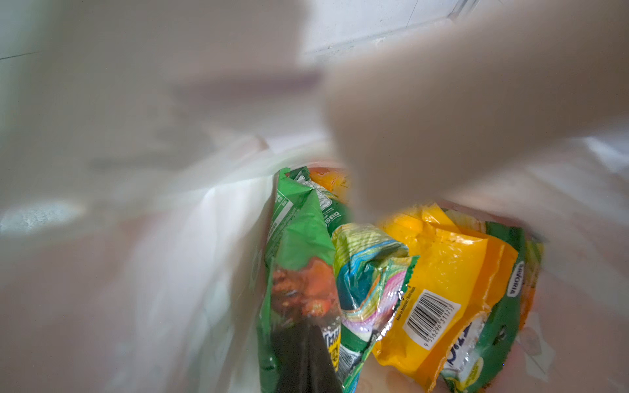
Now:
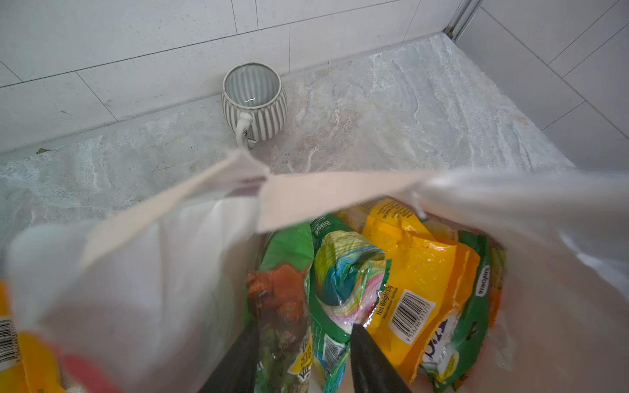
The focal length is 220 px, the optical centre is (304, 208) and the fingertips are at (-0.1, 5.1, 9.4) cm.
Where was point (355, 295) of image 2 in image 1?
[372, 297]
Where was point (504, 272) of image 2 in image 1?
[539, 269]
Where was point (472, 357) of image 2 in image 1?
[497, 363]
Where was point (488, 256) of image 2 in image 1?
[523, 251]
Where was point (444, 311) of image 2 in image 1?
[470, 314]
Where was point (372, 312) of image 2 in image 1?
[392, 316]
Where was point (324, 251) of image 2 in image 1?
[336, 247]
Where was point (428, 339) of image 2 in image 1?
[450, 344]
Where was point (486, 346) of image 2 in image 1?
[515, 352]
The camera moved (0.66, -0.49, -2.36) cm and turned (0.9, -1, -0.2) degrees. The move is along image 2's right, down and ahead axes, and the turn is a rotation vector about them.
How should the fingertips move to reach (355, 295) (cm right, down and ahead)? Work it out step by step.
In image 1: (372, 297)
Lens distortion: small
Corrected for the turn = (372, 297) rotated by (-0.9, 1, 0.2) degrees = (376, 302)
Parallax in x = 376 - 355 = 21 px
Pixels from centre = 376 - 304 = 72 px
Depth = (focal length * move right - pixels from centre * move ahead) / parallax = (220 * 0.66 - 72 * (-2.36)) / 21 = (145.2 - (-169.92)) / 21 = 315.12 / 21 = 15.0 cm
Right of the camera ≈ 3.5 cm
Down from the camera ≈ 5.5 cm
From the fingertips = (right, down, depth) - fingertips = (3.5, 5.5, 15.0) - (-0.1, 5.1, 9.4) = (3.6, 0.4, 5.6) cm
Between the fingers? no
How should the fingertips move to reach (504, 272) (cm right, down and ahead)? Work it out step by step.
In image 1: (539, 269)
Lens distortion: small
Corrected for the turn = (539, 269) rotated by (-0.9, 1, 0.2) degrees = (548, 275)
Parallax in x = 548 - 504 = 44 px
Pixels from centre = 548 - 304 = 244 px
Depth = (focal length * move right - pixels from centre * move ahead) / parallax = (220 * 0.66 - 244 * (-2.36)) / 44 = (145.2 - (-575.84)) / 44 = 721.04 / 44 = 16.4 cm
Right of the camera ≈ 15.0 cm
Down from the camera ≈ 4.5 cm
From the fingertips = (right, down, depth) - fingertips = (15.0, 4.5, 16.4) - (-0.1, 5.1, 9.4) = (15.1, -0.6, 7.0) cm
Between the fingers? no
